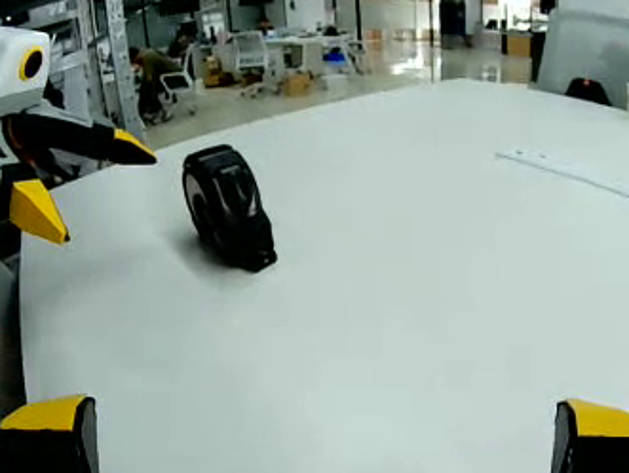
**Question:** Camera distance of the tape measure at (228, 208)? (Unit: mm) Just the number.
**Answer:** 299

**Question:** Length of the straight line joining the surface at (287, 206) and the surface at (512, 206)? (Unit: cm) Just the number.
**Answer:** 22.8

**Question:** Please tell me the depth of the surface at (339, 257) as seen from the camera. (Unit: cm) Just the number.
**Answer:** 31.8

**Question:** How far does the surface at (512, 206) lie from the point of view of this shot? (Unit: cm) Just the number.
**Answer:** 37.1

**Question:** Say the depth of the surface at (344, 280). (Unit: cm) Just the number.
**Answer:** 29.1

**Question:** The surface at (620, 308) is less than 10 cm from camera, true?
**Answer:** no

